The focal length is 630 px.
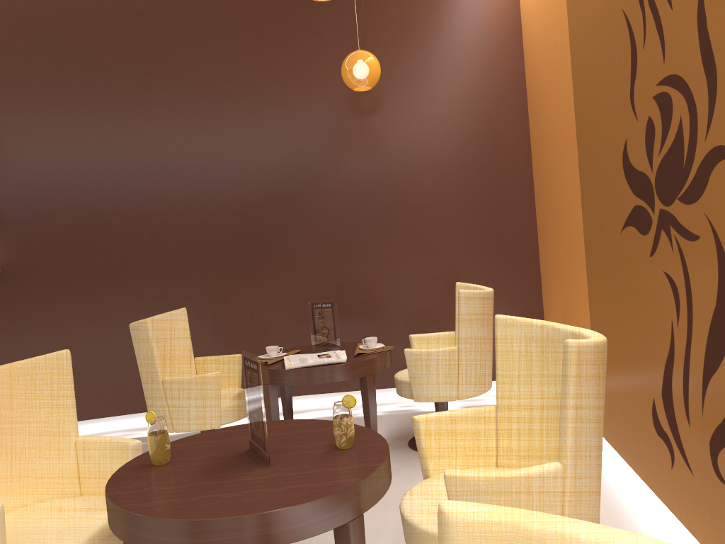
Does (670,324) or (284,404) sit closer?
(670,324)

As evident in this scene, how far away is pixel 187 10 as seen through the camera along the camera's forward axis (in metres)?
5.22

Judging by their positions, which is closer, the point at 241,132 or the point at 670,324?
the point at 670,324

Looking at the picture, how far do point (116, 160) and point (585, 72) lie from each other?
146 inches

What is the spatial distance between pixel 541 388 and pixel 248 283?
3483 mm

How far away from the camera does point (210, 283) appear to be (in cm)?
530

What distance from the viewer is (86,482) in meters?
2.41

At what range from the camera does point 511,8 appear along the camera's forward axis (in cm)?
514

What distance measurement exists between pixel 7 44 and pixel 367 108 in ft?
9.52

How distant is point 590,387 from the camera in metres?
1.73

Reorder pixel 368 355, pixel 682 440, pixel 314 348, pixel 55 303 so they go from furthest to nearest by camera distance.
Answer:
1. pixel 55 303
2. pixel 314 348
3. pixel 368 355
4. pixel 682 440

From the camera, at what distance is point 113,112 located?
16.9 feet

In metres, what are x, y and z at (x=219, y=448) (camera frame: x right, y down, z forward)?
(-0.48, 0.60, 2.13)

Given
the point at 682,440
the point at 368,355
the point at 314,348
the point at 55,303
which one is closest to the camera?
the point at 682,440

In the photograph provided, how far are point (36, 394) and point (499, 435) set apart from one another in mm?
1770

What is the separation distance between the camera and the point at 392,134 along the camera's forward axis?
5261 millimetres

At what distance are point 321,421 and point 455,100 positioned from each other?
3.59 metres

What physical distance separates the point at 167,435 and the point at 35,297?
3667 millimetres

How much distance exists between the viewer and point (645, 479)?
2.93 m

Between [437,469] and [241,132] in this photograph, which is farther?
[241,132]

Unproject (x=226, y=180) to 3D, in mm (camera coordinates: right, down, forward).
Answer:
(-1146, -765, 5280)

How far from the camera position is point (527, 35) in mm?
4908

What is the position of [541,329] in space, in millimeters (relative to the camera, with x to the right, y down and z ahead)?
(642, 204, 2245)
